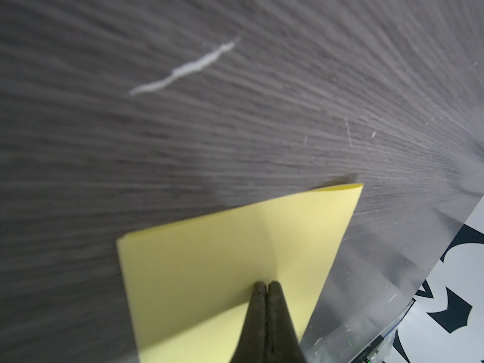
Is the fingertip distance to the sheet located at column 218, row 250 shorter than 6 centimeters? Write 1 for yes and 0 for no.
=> 1
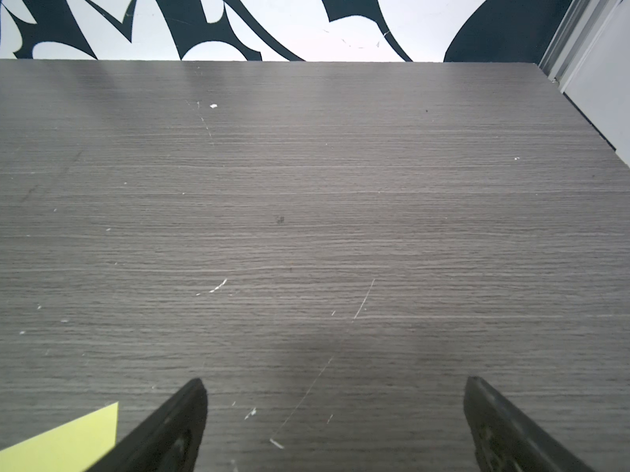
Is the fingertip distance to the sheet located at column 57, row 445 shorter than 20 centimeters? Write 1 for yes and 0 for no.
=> 1
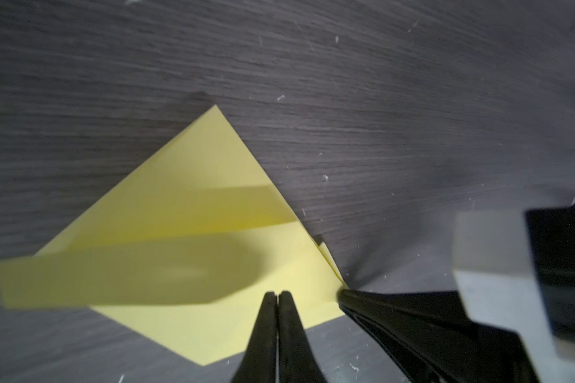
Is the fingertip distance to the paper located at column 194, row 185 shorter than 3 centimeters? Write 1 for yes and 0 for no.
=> 0
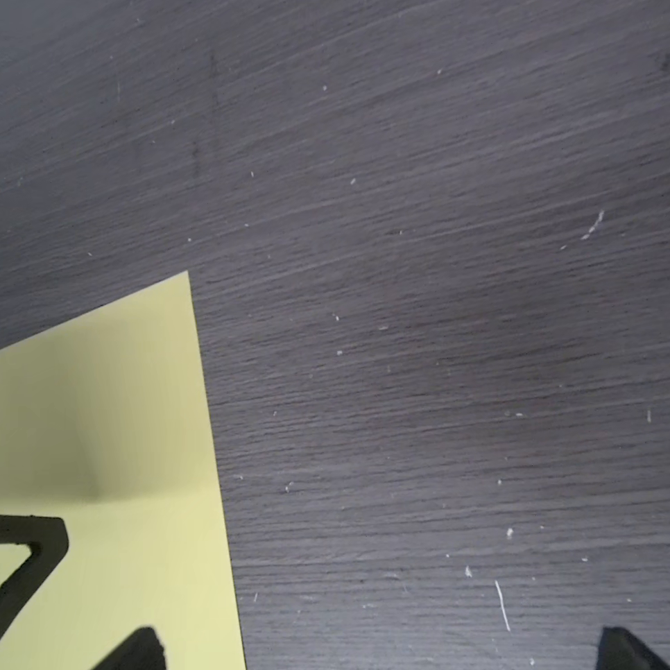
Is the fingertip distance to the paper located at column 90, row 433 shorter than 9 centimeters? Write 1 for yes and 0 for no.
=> 0
